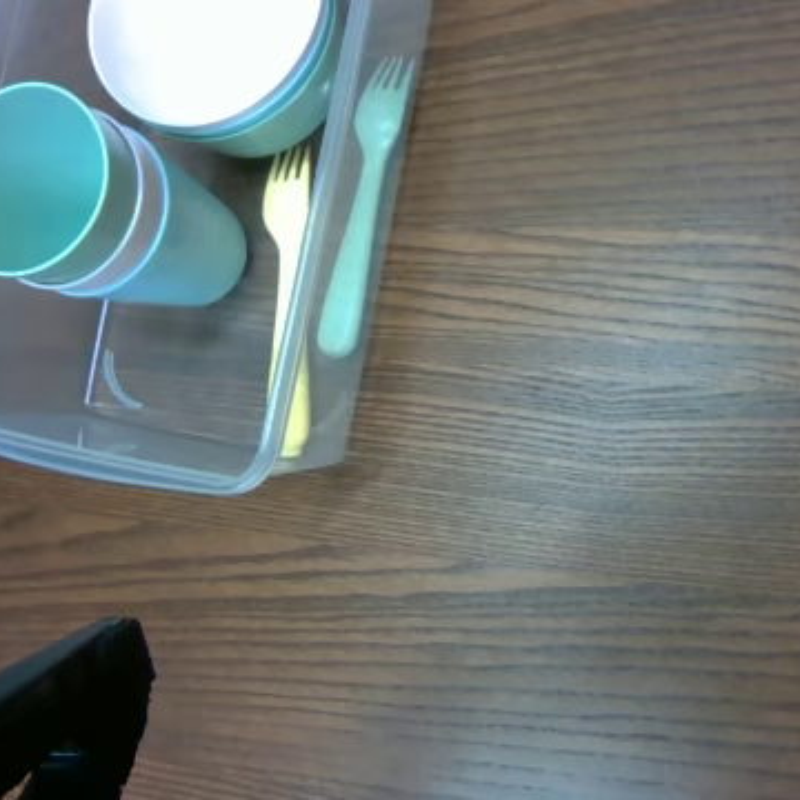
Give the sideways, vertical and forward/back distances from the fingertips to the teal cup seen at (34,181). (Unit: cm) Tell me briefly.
19.3 cm to the left, 2.8 cm up and 24.4 cm forward.
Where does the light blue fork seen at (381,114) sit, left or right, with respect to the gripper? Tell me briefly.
Should be left.
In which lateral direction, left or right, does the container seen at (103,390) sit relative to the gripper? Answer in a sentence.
I'm going with left.
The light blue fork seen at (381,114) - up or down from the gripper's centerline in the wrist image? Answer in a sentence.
Nudge it up.
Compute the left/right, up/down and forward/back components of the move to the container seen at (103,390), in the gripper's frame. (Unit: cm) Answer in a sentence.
You'd move 21.1 cm to the left, 9.0 cm down and 29.0 cm forward.
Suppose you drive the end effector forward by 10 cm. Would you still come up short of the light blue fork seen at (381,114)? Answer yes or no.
yes
